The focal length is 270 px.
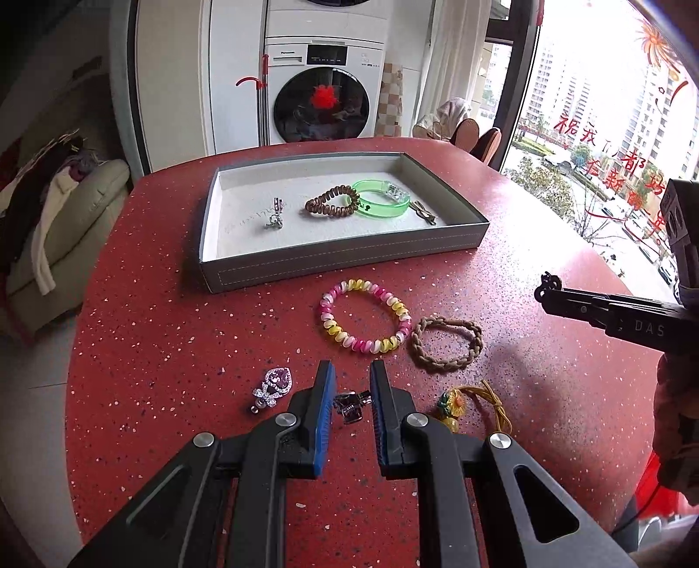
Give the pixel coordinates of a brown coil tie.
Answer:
[331,205]

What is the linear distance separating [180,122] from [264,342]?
41.20 inches

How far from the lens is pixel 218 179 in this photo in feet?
1.005

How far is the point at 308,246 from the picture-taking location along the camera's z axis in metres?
0.205

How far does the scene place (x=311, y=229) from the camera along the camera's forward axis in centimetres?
27.2

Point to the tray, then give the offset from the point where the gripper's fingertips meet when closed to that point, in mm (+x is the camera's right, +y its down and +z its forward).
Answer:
(344, 258), offset (-6, -69, 100)

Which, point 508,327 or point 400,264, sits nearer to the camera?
point 508,327

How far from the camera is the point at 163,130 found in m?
0.688

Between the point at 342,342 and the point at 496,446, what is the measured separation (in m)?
0.140

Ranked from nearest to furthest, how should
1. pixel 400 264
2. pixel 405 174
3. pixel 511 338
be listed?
pixel 511 338 → pixel 400 264 → pixel 405 174

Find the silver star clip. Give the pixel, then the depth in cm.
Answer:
(349,403), 11.7 cm

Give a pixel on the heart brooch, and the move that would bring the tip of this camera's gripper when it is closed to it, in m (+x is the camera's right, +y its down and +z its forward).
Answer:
(275, 385), offset (-0.048, 0.019, 0.027)

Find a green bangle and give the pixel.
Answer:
[382, 199]

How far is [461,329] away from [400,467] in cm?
16.7

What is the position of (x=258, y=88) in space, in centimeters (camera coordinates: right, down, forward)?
(-37.6, -84.1, 78.7)

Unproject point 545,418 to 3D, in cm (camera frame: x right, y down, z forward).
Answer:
(15.2, 9.5, 15.7)

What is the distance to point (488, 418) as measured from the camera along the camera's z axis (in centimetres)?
15.9

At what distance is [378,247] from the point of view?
0.234 m

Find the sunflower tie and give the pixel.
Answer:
(454,403)

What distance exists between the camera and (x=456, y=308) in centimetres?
22.4

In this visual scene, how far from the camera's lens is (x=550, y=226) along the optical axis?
370 millimetres

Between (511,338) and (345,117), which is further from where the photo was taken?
(345,117)

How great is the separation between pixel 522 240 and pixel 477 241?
10.9cm
